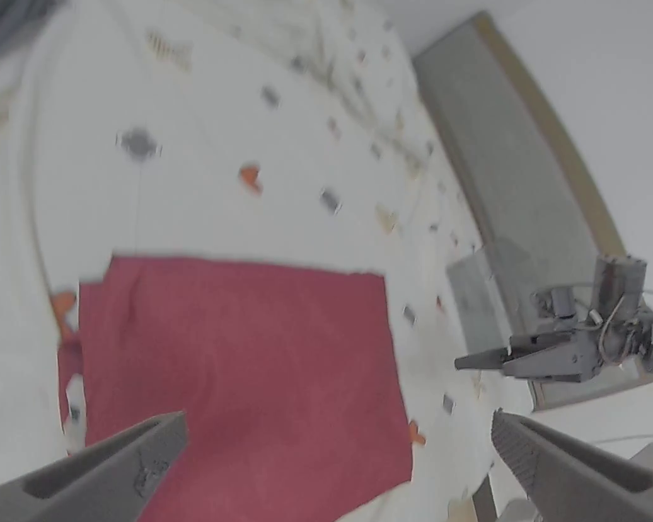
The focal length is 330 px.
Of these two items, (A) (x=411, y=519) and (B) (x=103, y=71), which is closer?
(B) (x=103, y=71)

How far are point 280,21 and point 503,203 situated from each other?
886 mm

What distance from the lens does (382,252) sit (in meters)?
0.550

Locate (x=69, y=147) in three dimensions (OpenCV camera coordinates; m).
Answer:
(-0.231, -0.102, 0.240)

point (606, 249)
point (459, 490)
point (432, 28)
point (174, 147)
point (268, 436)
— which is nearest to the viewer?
point (268, 436)

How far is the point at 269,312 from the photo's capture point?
30.7 centimetres

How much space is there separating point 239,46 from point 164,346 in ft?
1.620

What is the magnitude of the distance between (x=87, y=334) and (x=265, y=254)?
0.680ft

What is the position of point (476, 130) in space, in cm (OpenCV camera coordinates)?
(55.2, -48.0, 108.8)

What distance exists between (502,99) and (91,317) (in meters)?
1.305

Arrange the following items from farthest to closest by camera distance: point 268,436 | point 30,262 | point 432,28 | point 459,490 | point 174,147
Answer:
1. point 432,28
2. point 459,490
3. point 174,147
4. point 268,436
5. point 30,262

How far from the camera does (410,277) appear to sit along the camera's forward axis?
1.926 feet

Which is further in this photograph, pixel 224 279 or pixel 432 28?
pixel 432 28

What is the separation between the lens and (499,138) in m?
1.031

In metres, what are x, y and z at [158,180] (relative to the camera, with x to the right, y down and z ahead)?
(-0.167, -0.080, 0.300)

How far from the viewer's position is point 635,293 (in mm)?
257

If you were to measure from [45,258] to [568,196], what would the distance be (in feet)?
3.934

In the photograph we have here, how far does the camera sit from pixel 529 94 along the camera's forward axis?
99.2cm

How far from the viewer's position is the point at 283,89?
522 mm

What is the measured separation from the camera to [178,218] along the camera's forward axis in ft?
0.996

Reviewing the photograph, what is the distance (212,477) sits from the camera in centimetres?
19.8

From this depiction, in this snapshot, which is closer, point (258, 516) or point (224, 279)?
point (258, 516)

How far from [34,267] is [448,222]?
86.9cm
